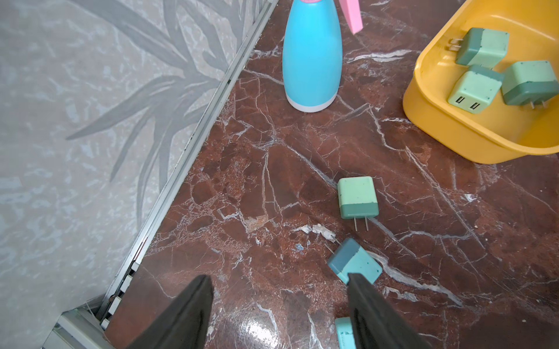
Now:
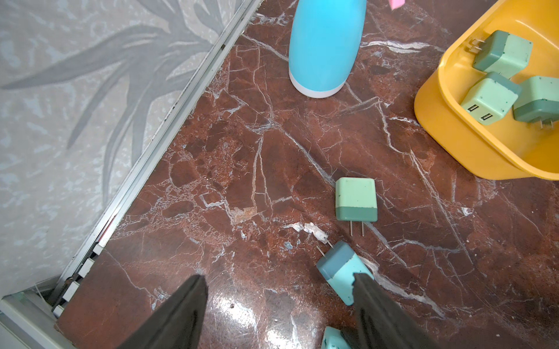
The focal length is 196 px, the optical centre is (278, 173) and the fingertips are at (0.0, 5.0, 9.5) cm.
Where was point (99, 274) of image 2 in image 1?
[137, 287]
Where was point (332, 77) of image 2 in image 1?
[322, 92]
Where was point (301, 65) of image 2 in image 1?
[294, 87]
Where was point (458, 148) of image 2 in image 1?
[449, 138]
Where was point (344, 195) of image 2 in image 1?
[344, 194]
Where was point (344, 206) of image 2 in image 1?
[345, 204]
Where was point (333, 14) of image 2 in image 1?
[313, 42]
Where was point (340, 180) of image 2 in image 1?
[340, 181]
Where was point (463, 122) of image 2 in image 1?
[446, 114]
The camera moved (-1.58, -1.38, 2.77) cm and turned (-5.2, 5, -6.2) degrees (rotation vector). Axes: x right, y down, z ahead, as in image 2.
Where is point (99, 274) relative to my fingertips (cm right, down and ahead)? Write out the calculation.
Match in image 1: (137, 287)
Lens distortion: small, but non-square pixels can throw off triangulation
Depth by eye ≈ 23.5 cm
Right of the camera ≈ -21.5 cm
Down from the camera ≈ 11.4 cm
From the fingertips = (right, down, depth) − fingertips = (-21.5, 11.4, 23.5) − (0.0, 5.0, 9.5) = (-21.5, 6.4, 14.0) cm
Between the fingers? no
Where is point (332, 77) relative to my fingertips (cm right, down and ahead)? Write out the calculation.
Match in image 1: (322, 92)
Lens distortion: small
Without the rotation = (322, 92) rotated by (5.2, -5, 6.2) degrees = (315, 77)
Disparity in x = 315 − 332 = -17 px
Pixels from centre = 315 − 278 = 37 px
Depth = (focal length × move right − pixels from centre × move ahead) / disparity = (196 × (-1.58) − 37 × 2.77) / (-17) = (-309.68 − 102.49) / (-17) = -412.17 / (-17) = 24.2 cm
Right of the camera ≈ 6.7 cm
Down from the camera ≈ -11.1 cm
From the fingertips = (right, down, depth) − fingertips = (6.7, -11.1, 24.2) − (0.0, 5.0, 9.5) = (6.7, -16.1, 14.7) cm
Between the fingers? no
